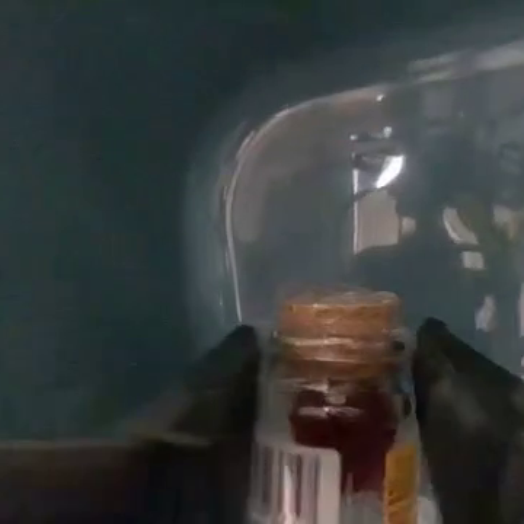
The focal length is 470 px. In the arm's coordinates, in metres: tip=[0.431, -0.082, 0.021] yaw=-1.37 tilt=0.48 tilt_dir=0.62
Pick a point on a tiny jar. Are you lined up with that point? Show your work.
Tiny jar: at (335, 475)
Going straight down, the gripper lands at: (334, 348)
Offset right in the picture: about 0.003 m
Offset up in the picture: about -0.019 m
Picture right, in the arm's axes = (cos(yaw), sin(yaw)) = (cos(-1.37), sin(-1.37)) = (0.199, -0.980)
Picture up, in the arm's axes = (-sin(yaw), cos(yaw)) = (0.980, 0.199)
Move = offset right * picture right + offset up * picture up = 0.003 * (0.199, -0.980) + (-0.019) * (0.980, 0.199) = (-0.018, -0.007) m
Goal = tip + move = (0.431, -0.082) + (-0.018, -0.007) = (0.413, -0.089) m
Length of the move = sqrt((-0.018)^2 + (-0.007)^2) = 0.019 m
Lined up (within 0.02 m)? 0.019 < 0.02, so yes
